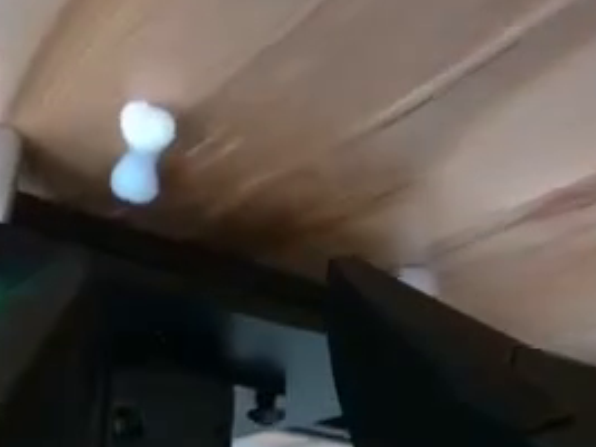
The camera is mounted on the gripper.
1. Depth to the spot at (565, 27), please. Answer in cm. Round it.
11 cm.
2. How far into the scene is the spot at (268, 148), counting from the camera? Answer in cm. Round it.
13 cm.
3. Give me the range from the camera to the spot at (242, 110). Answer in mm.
119 mm.
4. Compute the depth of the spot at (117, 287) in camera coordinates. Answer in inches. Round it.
6 in.
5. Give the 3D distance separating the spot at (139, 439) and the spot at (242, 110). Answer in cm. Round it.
6 cm.
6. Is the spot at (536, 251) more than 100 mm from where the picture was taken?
Yes.
